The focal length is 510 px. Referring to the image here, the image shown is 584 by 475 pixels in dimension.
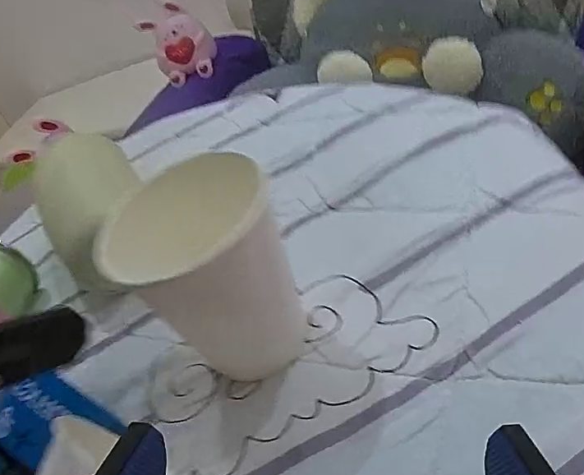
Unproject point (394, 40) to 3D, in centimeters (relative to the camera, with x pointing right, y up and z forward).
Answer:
(15.2, 30.6, 72.8)

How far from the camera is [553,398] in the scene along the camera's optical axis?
16.1 centimetres

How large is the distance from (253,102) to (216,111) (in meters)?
0.036

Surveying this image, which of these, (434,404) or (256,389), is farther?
(256,389)

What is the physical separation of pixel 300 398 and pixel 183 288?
0.072 m

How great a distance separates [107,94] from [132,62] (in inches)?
6.20

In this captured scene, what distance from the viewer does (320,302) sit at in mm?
234

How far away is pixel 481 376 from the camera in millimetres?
178

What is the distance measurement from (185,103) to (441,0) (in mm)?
438

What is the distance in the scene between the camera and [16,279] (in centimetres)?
30.5

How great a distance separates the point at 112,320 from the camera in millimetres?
280

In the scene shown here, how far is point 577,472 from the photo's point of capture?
138 mm

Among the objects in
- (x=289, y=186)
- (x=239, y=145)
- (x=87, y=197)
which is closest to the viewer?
(x=87, y=197)

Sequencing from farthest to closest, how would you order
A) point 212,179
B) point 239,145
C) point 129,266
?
1. point 239,145
2. point 212,179
3. point 129,266

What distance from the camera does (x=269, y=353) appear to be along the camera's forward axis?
0.670 feet

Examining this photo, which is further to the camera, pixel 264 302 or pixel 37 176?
pixel 37 176

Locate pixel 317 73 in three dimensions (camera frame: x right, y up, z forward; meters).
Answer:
(0.039, 0.271, 0.805)

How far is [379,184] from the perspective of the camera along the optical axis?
28.0cm

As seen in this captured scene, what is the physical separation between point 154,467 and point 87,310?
21.6cm

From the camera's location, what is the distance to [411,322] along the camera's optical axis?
20.7 centimetres

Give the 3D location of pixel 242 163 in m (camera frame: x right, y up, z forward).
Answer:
(-0.019, 0.028, 0.189)

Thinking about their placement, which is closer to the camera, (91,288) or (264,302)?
(264,302)

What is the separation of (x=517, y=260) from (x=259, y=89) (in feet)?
2.178
